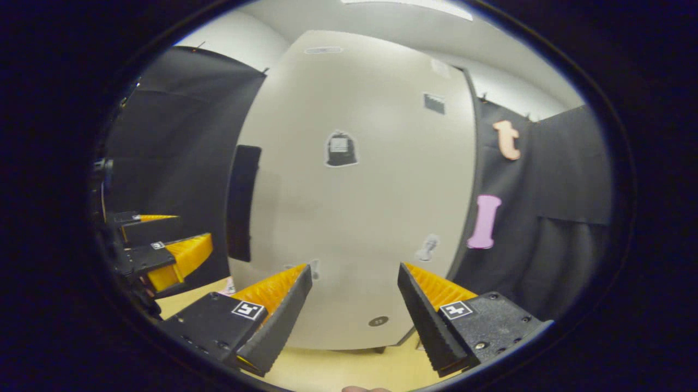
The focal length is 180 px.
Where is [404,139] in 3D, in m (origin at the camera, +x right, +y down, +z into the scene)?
(0.072, -0.092, 0.213)

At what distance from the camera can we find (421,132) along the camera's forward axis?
8.51 inches

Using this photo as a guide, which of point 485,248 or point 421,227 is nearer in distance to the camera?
point 421,227

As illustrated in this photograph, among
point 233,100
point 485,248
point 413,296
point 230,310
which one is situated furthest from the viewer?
point 485,248

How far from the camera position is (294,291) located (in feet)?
0.329

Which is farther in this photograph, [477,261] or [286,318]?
[477,261]

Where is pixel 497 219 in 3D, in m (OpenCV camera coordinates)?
(0.676, 0.101, 0.590)

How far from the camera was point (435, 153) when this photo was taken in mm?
223

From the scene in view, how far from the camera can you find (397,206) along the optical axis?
0.726 feet

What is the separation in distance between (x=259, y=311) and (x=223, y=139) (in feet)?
1.849

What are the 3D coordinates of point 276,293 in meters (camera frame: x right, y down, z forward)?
(-0.049, 0.070, 0.093)

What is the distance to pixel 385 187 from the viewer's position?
216 millimetres

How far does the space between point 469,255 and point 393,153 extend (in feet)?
2.349

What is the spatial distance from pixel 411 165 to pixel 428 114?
103 millimetres

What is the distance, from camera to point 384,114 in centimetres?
20.6

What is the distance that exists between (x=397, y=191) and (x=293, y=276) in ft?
0.542

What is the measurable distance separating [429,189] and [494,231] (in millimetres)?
683

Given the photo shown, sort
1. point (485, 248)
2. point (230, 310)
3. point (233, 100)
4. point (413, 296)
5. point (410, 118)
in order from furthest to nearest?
point (485, 248) → point (233, 100) → point (410, 118) → point (413, 296) → point (230, 310)

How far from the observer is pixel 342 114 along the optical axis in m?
0.197

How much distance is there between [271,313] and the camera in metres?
0.070

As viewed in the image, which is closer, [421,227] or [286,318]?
[286,318]

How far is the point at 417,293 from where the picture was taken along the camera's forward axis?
94mm

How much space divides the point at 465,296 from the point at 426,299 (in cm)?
2.7
